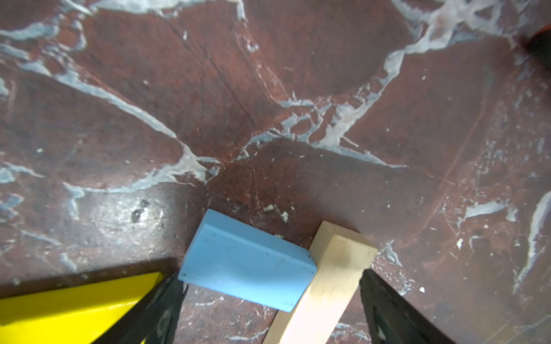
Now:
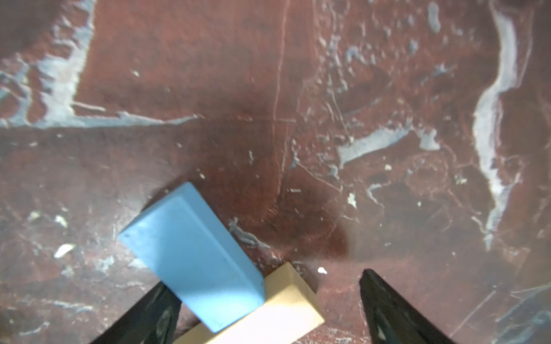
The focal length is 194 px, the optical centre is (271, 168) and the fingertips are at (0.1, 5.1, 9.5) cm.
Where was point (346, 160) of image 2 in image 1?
[468, 216]
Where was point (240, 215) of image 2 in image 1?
[396, 238]
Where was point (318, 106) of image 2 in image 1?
[468, 179]
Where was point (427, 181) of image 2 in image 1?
[501, 240]
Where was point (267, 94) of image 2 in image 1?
[448, 164]
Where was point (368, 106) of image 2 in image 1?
[492, 186]
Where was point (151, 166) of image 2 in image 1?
[363, 191]
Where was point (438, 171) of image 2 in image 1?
[509, 235]
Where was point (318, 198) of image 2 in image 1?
[443, 237]
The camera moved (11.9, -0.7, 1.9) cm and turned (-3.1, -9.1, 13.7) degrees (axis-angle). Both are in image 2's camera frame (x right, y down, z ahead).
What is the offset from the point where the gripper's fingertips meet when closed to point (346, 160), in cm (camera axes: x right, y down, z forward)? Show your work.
Same point in image 1: (468, 216)
Lens distortion: small
With the camera's turn undone = (468, 216) rotated by (3.1, 9.1, -13.7) degrees = (548, 152)
Disparity in x = 548 - 346 = 202 px
Pixels from centre = 548 - 271 = 277 px
Depth = (focal length * move right - pixels from centre * move ahead) / disparity = (194 * 11.9 - 277 * 1.9) / 202 = (2308.6 - 526.3) / 202 = 1782.3 / 202 = 8.8 cm
Right of the camera = (x - centre x) * depth / focal length = (346 - 271) * 8.8 / 194 = 3.4 cm
Down from the camera = (y - centre y) * depth / focal length = (160 - 168) * 8.8 / 194 = -0.4 cm
From the fingertips = (right, down, depth) - fingertips = (3.4, -0.4, 8.8) - (0.1, 5.1, 9.5) = (3.3, -5.5, -0.7) cm
Would the fingertips close on that exact spot? no
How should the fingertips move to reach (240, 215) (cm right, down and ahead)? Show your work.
Same point in image 1: (396, 238)
Lens distortion: small
With the camera's turn undone = (396, 238) rotated by (3.1, 9.1, -13.7) degrees = (457, 196)
Disparity in x = 457 - 240 = 217 px
Pixels from centre = 457 - 271 = 186 px
Depth = (focal length * move right - pixels from centre * move ahead) / disparity = (194 * 11.9 - 186 * 1.9) / 217 = (2308.6 - 353.4) / 217 = 1955.2 / 217 = 9.0 cm
Right of the camera ≈ -1.4 cm
Down from the camera ≈ 2.0 cm
From the fingertips = (right, down, depth) - fingertips = (-1.4, 2.0, 9.0) - (0.1, 5.1, 9.5) = (-1.5, -3.1, -0.5) cm
Would the fingertips close on that exact spot? no
